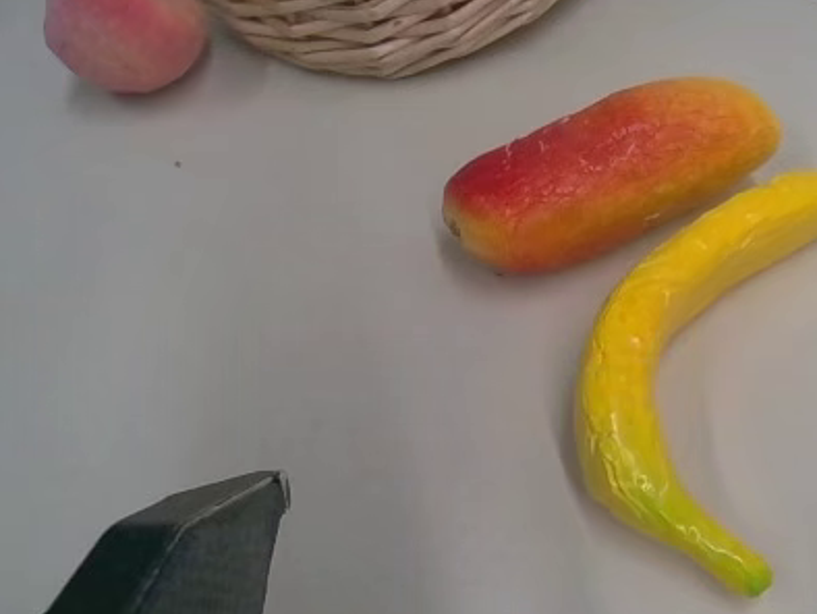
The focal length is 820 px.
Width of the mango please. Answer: 1.8 in
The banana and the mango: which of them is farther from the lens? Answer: The mango
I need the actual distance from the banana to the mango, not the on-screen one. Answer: 2.9 in
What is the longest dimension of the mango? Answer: 4.3 in
